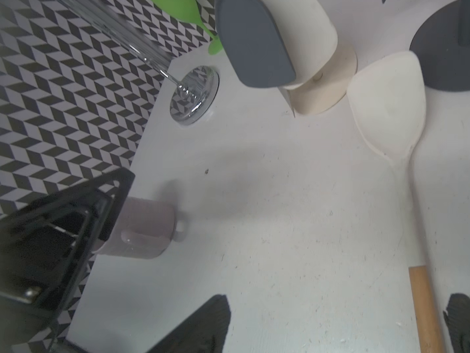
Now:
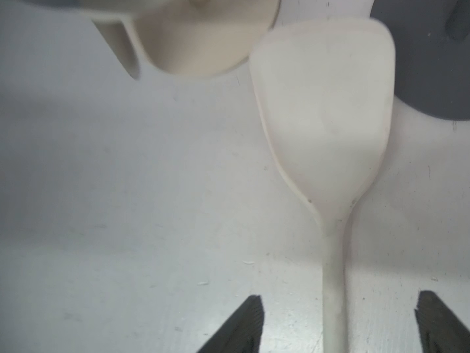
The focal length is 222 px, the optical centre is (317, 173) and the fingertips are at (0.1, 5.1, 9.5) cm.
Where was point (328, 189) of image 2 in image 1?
[395, 145]
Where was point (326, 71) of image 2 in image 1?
[384, 85]
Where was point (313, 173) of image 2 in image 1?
[383, 139]
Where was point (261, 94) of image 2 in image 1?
[351, 107]
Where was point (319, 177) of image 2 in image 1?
[387, 140]
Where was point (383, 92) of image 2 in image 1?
[416, 83]
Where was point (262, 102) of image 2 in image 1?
[352, 111]
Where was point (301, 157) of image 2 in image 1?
[376, 132]
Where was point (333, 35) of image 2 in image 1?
[385, 67]
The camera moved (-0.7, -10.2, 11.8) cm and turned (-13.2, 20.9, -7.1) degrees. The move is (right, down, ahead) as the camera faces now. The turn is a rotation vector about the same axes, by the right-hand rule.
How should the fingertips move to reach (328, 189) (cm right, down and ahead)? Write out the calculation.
Match in image 1: (395, 145)
Lens distortion: small
Without the rotation = (395, 145) rotated by (13.2, -20.9, 7.1) degrees = (319, 99)
Parallax in y = 99 − 189 = -90 px
Pixels from centre = 99 − 173 = -74 px
Depth = (focal length × move down − pixels from centre × move ahead) / parallax = (222 × (-10.2) − (-74) × 11.8) / (-90) = (-2264.4 − (-873.2)) / (-90) = -1391.2 / (-90) = 15.5 cm
Right of the camera = (x − centre x) × depth / focal length = (328 − 317) × 15.5 / 222 = 0.8 cm
Down from the camera = (y − centre y) × depth / focal length = (189 − 173) × 15.5 / 222 = 1.1 cm
From the fingertips = (right, down, depth) − fingertips = (0.8, 1.1, 15.5) − (0.1, 5.1, 9.5) = (0.7, -4.0, 6.0) cm
Is that point where the fingertips would close? no
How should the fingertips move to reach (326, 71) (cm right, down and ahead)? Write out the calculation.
Match in image 1: (384, 85)
Lens distortion: small, but non-square pixels can throw off triangulation
Depth by eye ≈ 16.1 cm
Right of the camera ≈ 0.7 cm
Down from the camera ≈ -6.9 cm
From the fingertips = (right, down, depth) − fingertips = (0.7, -6.9, 16.1) − (0.1, 5.1, 9.5) = (0.6, -12.0, 6.6) cm
Is that point where the fingertips would close? no
